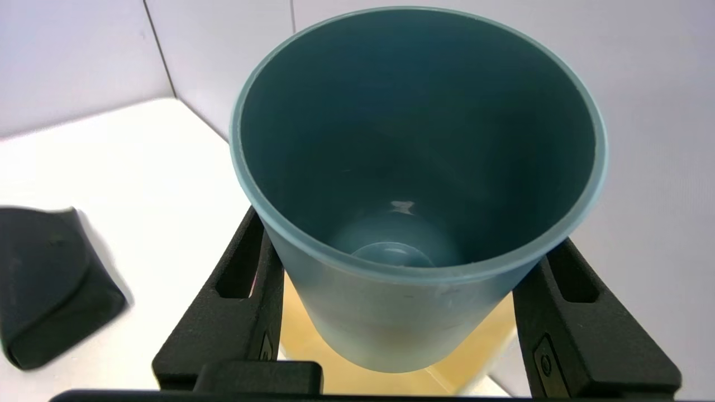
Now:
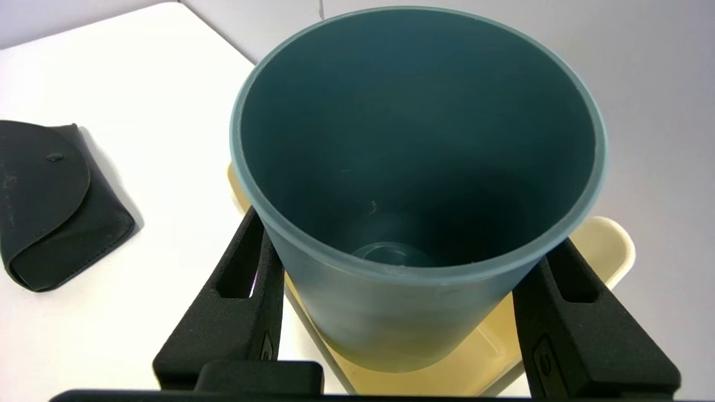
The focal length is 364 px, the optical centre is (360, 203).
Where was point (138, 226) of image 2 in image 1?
[129, 305]
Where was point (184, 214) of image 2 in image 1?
[172, 292]
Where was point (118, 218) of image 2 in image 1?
[110, 296]
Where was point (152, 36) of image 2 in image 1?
[147, 128]
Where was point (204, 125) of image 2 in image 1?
[193, 210]
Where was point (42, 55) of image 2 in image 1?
[42, 144]
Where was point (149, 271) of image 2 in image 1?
[138, 347]
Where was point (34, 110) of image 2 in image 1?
[32, 195]
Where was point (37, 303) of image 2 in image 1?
[23, 382]
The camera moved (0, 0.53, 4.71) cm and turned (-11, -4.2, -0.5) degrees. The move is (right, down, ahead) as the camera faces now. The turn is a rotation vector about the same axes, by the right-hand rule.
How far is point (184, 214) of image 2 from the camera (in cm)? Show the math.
Match in image 1: (172, 292)
Lens distortion: small
Corrected for the turn = (172, 292) rotated by (11, 4.2, 0.5) degrees = (209, 217)
Disparity in x = 209 - 184 = 25 px
Pixels from centre = 209 - 360 = -151 px
Depth = (focal length * move right - pixels from centre * move ahead) / disparity = (364 * 0 - (-151) * 4.71) / 25 = (0 - (-711.21)) / 25 = 711.21 / 25 = 28.4 cm
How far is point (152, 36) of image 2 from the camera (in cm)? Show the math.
Match in image 1: (147, 128)
Lens distortion: small
Corrected for the turn = (147, 128) rotated by (11, 4.2, 0.5) degrees = (171, 54)
Disparity in x = 171 - 152 = 19 px
Pixels from centre = 171 - 360 = -189 px
Depth = (focal length * move right - pixels from centre * move ahead) / disparity = (364 * 0 - (-189) * 4.71) / 19 = (0 - (-890.19)) / 19 = 890.19 / 19 = 46.9 cm
